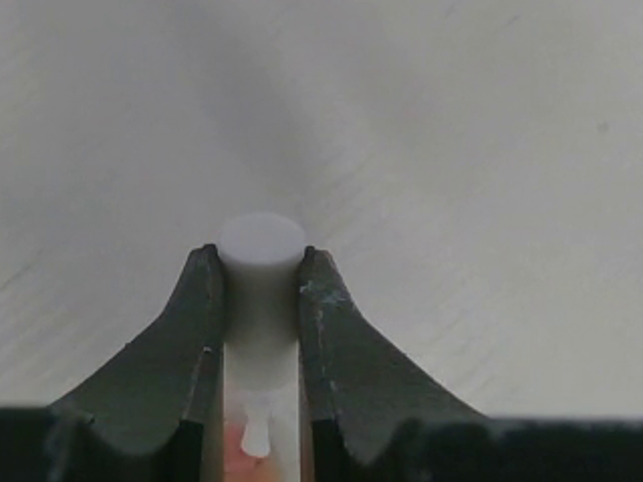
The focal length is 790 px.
1. Calculate the distance from the spot at pixel column 113, row 144 to the spot at pixel column 281, row 49. (in millimetres) Digits only.
43
2. how far away is the spot at pixel column 498, row 234 from the camera in this shot
(in millimetres) Digits only.
188
3. Depth of the spot at pixel column 615, row 117 from the viewer? (in millimetres) Digits only.
187
4. Estimate how far from the lens the spot at pixel column 444, row 448 is. (in millimetres) Digits only.
36
